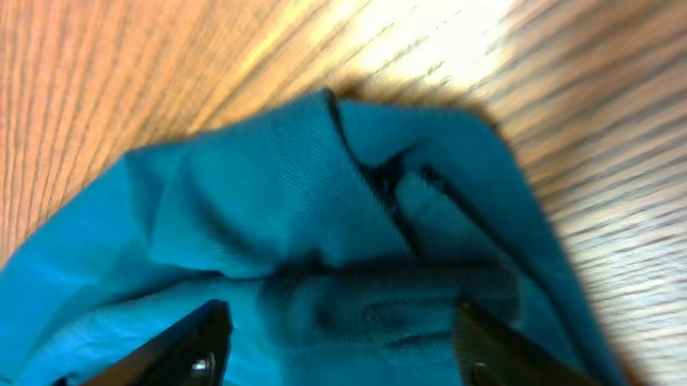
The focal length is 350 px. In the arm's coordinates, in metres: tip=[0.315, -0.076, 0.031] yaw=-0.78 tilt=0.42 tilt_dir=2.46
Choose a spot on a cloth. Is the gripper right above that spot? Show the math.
Cloth: pixel (339, 214)
Spot straight below the gripper: (361, 281)
Error right in the image ≈ -0.009 m
Error up in the image ≈ 0.019 m
Image right, in the arm's axes = (cos(yaw), sin(yaw)) = (cos(-0.78), sin(-0.78)) = (0.711, -0.703)
Image up, in the arm's axes = (-sin(yaw), cos(yaw)) = (0.703, 0.711)
Move = error right × image right + error up × image up = -0.009 × (0.711, -0.703) + 0.019 × (0.703, 0.711) = (0.007, 0.020) m
New position = tip + move = (0.315, -0.076) + (0.007, 0.020) = (0.322, -0.056) m
Length of the move = √(0.007² + 0.020²) = 0.021 m
Lined up (within 0.02 m)? 0.021 ≥ 0.02, so no
